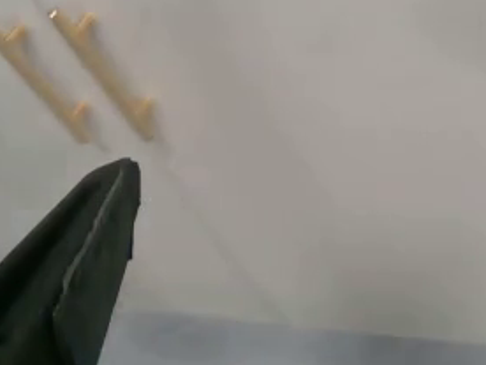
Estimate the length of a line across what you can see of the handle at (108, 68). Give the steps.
Physical size ≈ 12.1 cm
Endpoints: (76, 23), (154, 132)
Size in pixels = √((154 − 76)² + (132 − 23)²) = 134 px
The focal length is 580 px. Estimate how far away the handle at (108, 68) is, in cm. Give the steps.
Distance from the camera = focal length × physical size / size in pixels = 580 × 12.1 / 134 = 52.4 cm
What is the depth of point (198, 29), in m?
0.441
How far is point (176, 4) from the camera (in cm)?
42.8
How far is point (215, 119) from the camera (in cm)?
51.5
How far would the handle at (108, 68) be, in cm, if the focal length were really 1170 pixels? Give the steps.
Distance from the camera = focal length × physical size / size in pixels = 1170 × 12.1 / 134 = 105.6 cm
